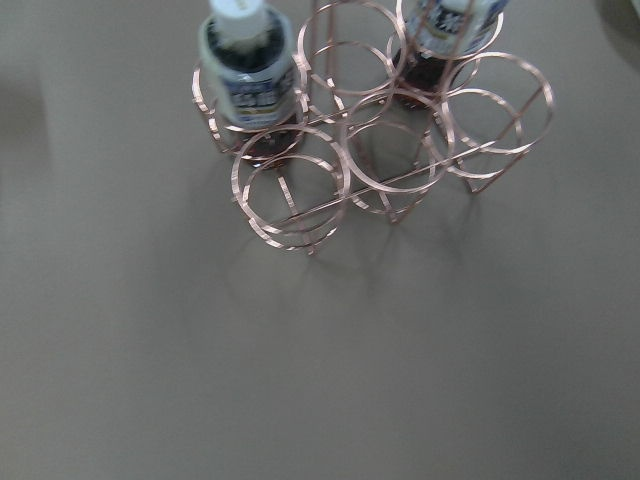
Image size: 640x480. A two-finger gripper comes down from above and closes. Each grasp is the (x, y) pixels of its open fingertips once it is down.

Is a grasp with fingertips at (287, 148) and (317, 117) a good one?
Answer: No

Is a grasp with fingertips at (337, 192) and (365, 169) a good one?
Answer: Yes

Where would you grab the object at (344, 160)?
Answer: [[331, 189], [362, 158]]

